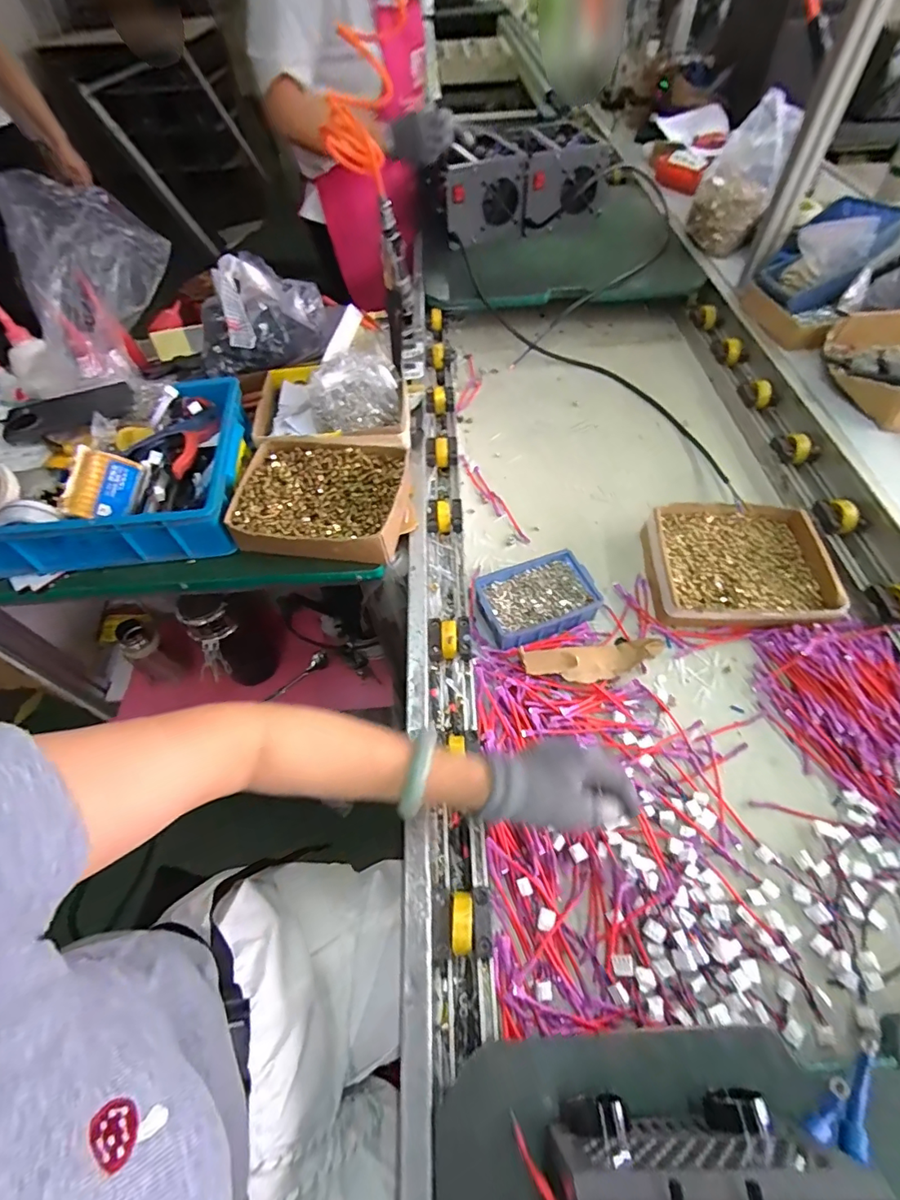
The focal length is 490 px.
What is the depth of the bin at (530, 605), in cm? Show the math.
Edges: (482, 619), (593, 580)
Real size: about 15.7 cm
Apparent size = sqrt((593 - 482)^2 + (619 - 580)^2) = 118 px
Distance from the camera = focal length * real size / apparent size = 490 * 15.7 / 118 = 65.2 cm
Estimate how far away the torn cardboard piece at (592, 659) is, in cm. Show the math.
Edges: (522, 665), (664, 649)
Real size: about 17.7 cm
Apparent size = sqrt((664 - 522)^2 + (665 - 649)^2) = 143 px
Distance from the camera = focal length * real size / apparent size = 490 * 17.7 / 143 = 60.7 cm
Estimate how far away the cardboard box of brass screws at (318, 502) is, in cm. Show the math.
Edges: (227, 510), (413, 525)
Real size: about 25.7 cm
Apparent size = sqrt((413 - 227)^2 + (525 - 510)^2) = 187 px
Distance from the camera = focal length * real size / apparent size = 490 * 25.7 / 187 = 67.3 cm
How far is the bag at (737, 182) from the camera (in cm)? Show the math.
Edges: (787, 101), (700, 250)
Real size: about 36.4 cm
Apparent size = sqrt((787 - 700)^2 + (250 - 101)^2) = 173 px
Distance from the camera = focal length * real size / apparent size = 490 * 36.4 / 173 = 103.1 cm
